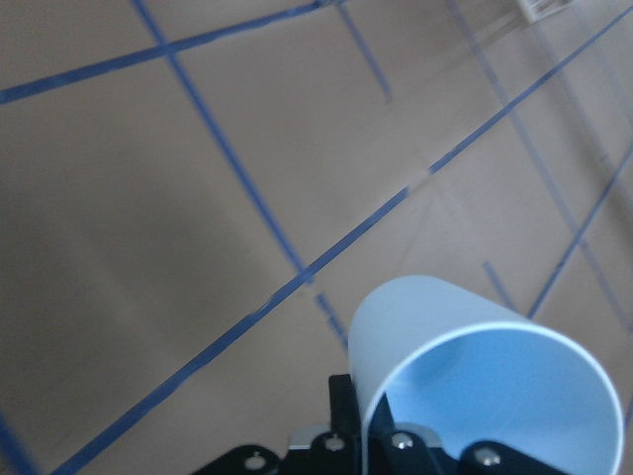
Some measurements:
Give me the depth of the point at column 107, row 81.
A. 14.8 inches
B. 64.0 inches
C. 30.7 inches
A. 14.8 inches

Pick the farther one: the point at column 357, row 378 or the point at column 374, row 70.
A. the point at column 374, row 70
B. the point at column 357, row 378
A. the point at column 374, row 70

As seen in the photo, which lies farther from the camera: the point at column 201, row 89 or the point at column 13, row 35?
A. the point at column 13, row 35
B. the point at column 201, row 89
B. the point at column 201, row 89

What's the z-distance of the point at column 51, row 24 from the camera?
A. 14.2 inches
B. 6.6 inches
C. 1.4 inches
D. 3.1 inches
A. 14.2 inches

8 inches — is the point at column 292, row 366 closer than that to the camera?
A. Yes
B. No
B. No

